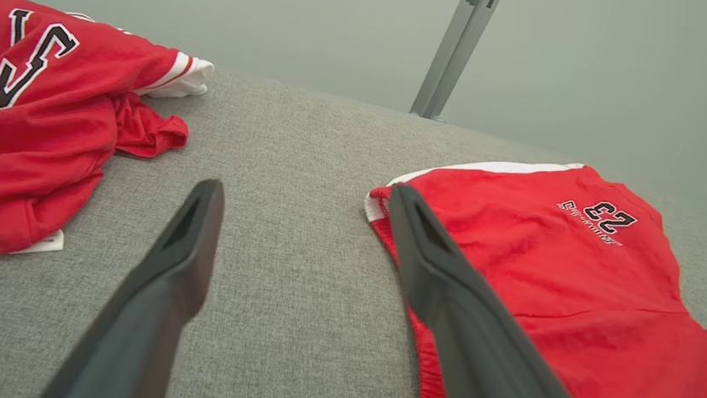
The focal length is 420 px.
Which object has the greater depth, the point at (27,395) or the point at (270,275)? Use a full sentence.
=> From the camera's viewpoint, the farther of the point at (27,395) and the point at (270,275) is the point at (270,275).
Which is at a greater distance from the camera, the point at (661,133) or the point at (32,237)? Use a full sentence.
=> Between the point at (661,133) and the point at (32,237), the more distant from the lens is the point at (661,133).
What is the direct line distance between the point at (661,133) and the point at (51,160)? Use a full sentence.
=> In the real scene, the point at (661,133) and the point at (51,160) are separated by 110.2 centimeters, point to point.
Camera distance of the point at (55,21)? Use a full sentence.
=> The distance between the lens and the point at (55,21) is 23.1 centimeters.
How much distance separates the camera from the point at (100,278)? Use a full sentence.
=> The point at (100,278) lies at roughly 19.8 centimeters from the camera.
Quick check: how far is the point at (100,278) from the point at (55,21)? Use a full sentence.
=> The point at (55,21) lies at a distance from the point at (100,278) of about 16.7 centimeters.
